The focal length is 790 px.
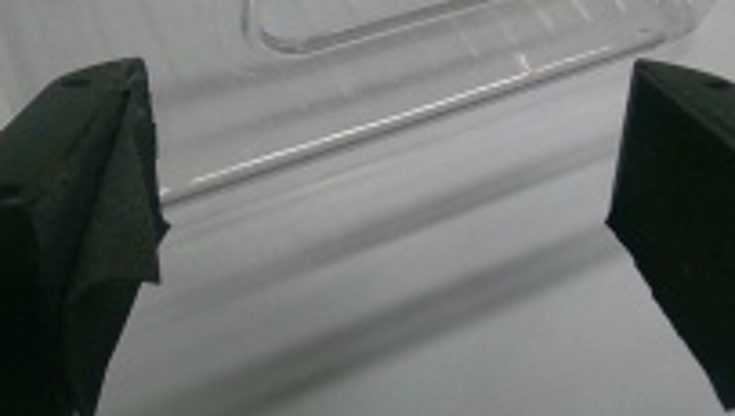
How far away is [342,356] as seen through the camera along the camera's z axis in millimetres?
142

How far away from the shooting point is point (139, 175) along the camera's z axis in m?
0.10

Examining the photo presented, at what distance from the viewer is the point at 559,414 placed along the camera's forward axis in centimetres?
14.3

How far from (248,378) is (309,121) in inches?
2.14

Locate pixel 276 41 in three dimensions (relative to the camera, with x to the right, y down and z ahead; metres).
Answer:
(-0.020, -0.036, 0.168)

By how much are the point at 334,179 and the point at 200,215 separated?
1.08 inches

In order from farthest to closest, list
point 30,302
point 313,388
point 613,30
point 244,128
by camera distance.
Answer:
1. point 613,30
2. point 244,128
3. point 313,388
4. point 30,302

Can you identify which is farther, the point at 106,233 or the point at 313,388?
the point at 313,388

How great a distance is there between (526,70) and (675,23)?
0.146ft

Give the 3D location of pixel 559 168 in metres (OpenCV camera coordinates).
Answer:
(0.041, -0.009, 0.168)

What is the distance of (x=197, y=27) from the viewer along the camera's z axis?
0.12 m

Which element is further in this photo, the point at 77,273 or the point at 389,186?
the point at 389,186

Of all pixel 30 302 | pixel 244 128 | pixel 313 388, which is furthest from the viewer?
pixel 244 128

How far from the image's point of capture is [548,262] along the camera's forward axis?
157 millimetres

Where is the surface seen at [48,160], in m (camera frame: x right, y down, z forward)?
(-0.032, -0.005, 0.078)

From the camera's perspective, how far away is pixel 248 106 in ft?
0.53

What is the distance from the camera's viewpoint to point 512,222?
16.0cm

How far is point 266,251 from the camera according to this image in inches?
5.84

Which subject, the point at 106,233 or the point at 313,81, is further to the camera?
the point at 313,81

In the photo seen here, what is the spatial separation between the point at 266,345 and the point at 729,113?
0.280ft

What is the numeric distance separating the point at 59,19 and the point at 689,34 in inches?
6.03

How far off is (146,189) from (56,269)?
2.6 centimetres

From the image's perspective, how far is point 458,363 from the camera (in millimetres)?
144
